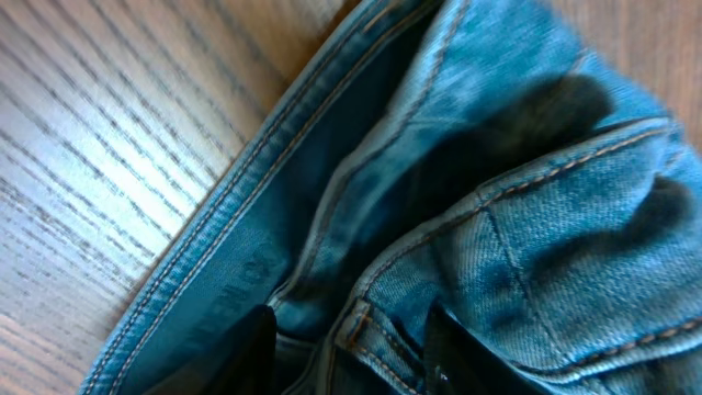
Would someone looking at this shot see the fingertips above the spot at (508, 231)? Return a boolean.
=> False
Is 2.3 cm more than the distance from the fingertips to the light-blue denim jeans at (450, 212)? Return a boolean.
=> False
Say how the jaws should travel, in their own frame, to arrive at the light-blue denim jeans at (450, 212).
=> 2.9 cm to the right, 2.3 cm up and 2.1 cm forward
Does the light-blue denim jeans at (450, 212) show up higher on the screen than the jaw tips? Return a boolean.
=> True
